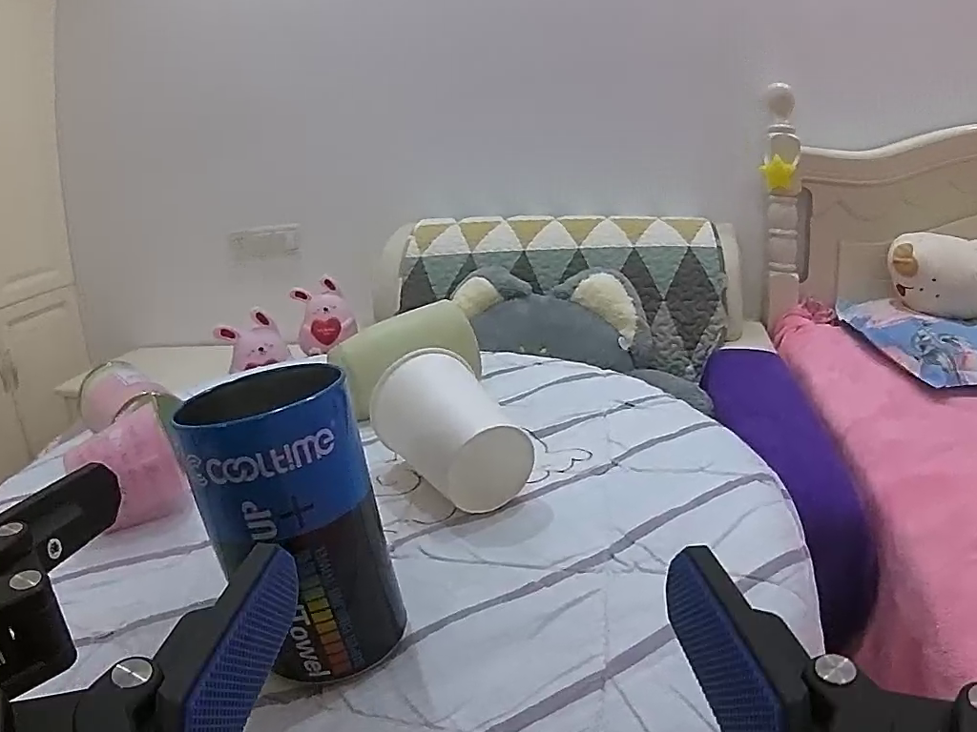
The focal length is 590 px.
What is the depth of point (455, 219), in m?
1.35
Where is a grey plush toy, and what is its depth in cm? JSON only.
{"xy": [592, 318], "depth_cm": 101.5}
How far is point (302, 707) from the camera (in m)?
0.19
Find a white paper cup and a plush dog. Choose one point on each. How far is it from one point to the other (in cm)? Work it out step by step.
White paper cup: at (433, 413), depth ~ 31.3 cm
Plush dog: at (943, 271), depth ~ 83.2 cm
Offset across the image ~ 92.7 cm
Depth offset = 83.2 - 31.3 = 51.9 cm
Total distance = sqrt(offset across the image**2 + depth offset**2) = sqrt(92.7**2 + 51.9**2) = 106.2 cm
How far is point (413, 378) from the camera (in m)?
0.34
